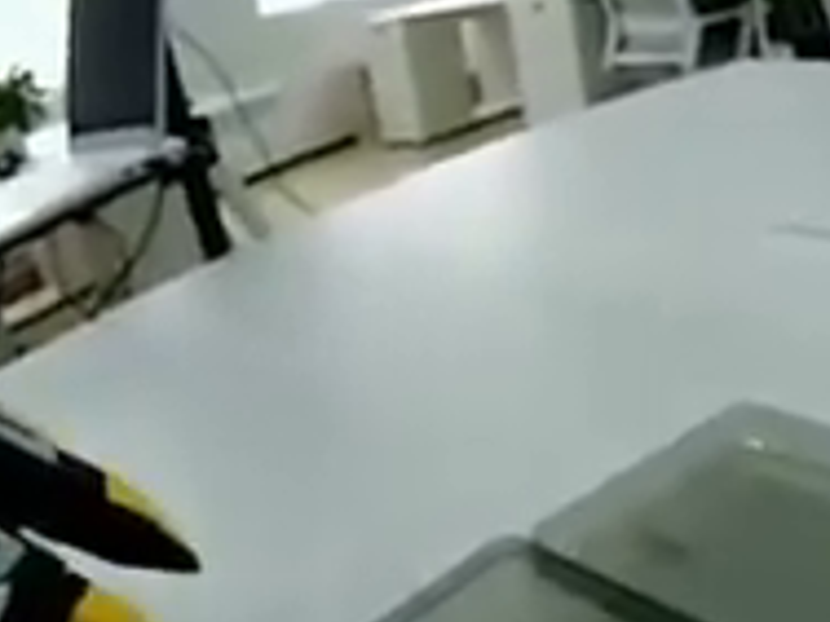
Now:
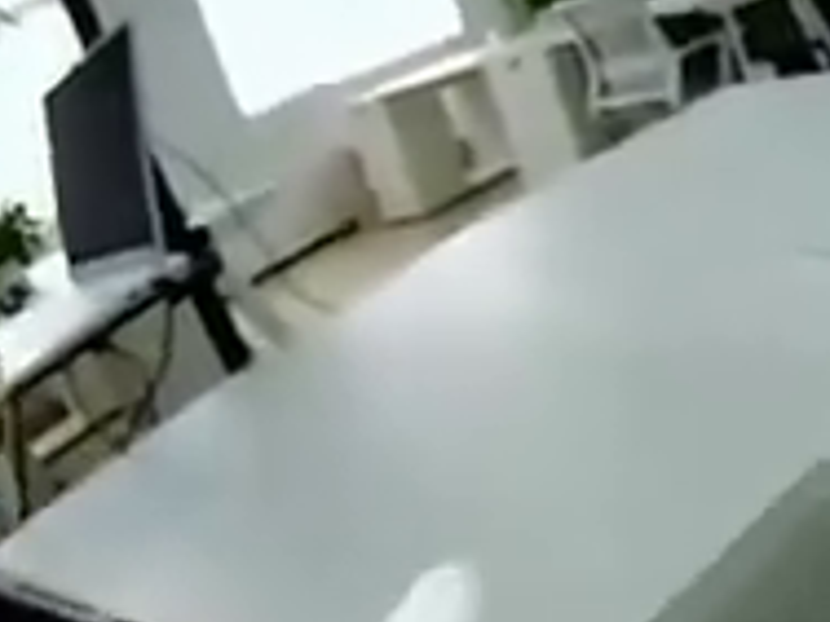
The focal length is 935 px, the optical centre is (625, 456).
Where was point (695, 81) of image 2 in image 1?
[713, 51]
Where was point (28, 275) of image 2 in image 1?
[26, 142]
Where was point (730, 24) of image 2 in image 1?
[757, 1]
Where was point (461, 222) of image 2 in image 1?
[454, 152]
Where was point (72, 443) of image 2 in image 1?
[42, 314]
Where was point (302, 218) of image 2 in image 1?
[302, 126]
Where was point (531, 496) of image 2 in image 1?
[469, 404]
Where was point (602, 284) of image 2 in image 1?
[574, 224]
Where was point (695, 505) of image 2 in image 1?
[617, 432]
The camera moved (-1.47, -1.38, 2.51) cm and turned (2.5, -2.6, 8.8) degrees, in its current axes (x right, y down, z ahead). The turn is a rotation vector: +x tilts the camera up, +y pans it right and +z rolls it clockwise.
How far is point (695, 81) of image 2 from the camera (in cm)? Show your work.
In image 1: (713, 51)
Lens distortion: too large to triangulate
Depth ~ 346.3 cm
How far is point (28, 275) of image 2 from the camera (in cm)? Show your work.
In image 1: (26, 142)
Lens distortion: too large to triangulate
Depth ~ 265.5 cm
